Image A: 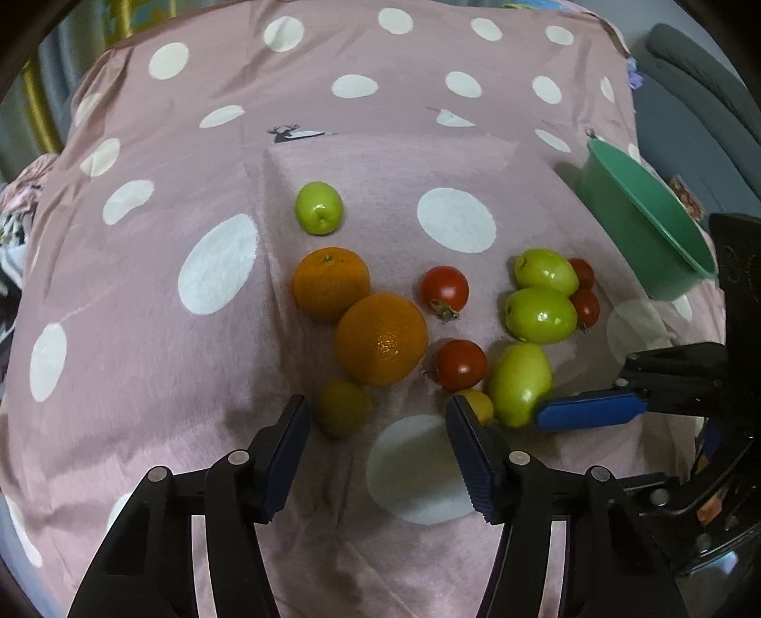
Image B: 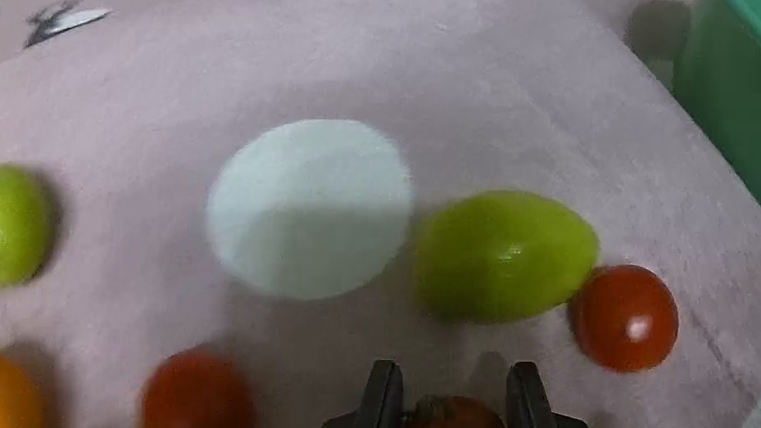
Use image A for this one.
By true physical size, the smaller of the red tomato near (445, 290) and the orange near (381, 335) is the red tomato.
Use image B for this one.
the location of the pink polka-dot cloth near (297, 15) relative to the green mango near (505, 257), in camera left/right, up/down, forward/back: 76 millimetres to the left, 95 millimetres up and 60 millimetres forward
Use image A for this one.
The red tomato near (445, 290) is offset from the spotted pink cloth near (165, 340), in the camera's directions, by 171 millimetres to the right, 29 millimetres up and 17 millimetres forward.
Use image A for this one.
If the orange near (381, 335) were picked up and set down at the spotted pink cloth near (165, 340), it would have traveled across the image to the left.
